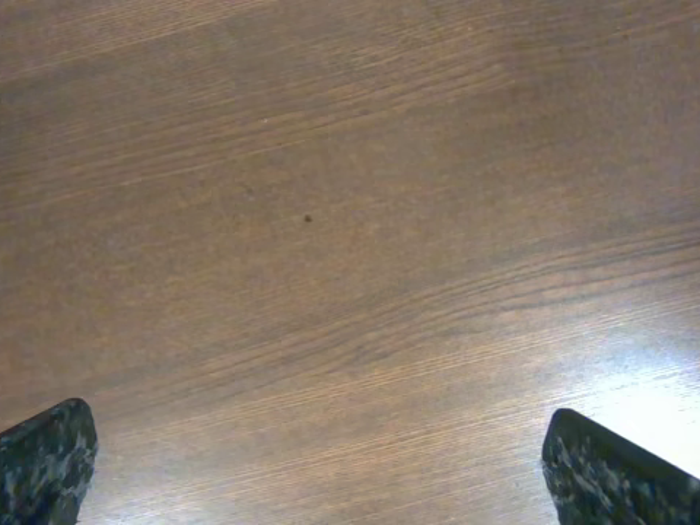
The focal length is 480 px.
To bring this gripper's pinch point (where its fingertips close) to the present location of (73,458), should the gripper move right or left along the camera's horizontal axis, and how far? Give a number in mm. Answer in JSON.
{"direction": "left", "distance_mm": 45}

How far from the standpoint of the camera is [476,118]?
1.150 feet

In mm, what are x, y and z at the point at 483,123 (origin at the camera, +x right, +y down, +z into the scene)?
(97, -102, 351)

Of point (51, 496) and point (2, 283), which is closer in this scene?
point (51, 496)

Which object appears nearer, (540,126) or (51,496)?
(51,496)

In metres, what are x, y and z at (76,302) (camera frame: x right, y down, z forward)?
(-0.208, 0.030, 0.349)

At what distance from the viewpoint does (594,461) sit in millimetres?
82

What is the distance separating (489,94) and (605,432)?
0.314 m

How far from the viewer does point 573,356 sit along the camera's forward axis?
1.151 feet

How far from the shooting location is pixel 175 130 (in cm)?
35.0

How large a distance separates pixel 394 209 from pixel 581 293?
0.149m

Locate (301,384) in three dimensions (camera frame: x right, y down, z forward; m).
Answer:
(-0.037, 0.090, 0.350)

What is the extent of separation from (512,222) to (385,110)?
0.124 metres

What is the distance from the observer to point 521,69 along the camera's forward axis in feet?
1.151

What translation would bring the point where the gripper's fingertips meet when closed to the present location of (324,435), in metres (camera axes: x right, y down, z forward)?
(-0.014, 0.094, 0.255)

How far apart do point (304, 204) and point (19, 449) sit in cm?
29.1

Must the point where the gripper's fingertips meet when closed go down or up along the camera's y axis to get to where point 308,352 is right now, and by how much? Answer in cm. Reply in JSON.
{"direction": "down", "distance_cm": 3.2}

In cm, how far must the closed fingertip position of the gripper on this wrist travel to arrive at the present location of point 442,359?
26.8

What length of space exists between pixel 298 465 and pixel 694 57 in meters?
0.416

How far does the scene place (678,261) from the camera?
35.1 cm

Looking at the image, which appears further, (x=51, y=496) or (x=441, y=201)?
(x=441, y=201)

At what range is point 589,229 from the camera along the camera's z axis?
0.351 m

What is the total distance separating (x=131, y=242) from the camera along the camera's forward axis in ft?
1.146

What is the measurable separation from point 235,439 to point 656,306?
0.324 metres

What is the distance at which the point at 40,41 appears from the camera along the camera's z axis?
0.349 m
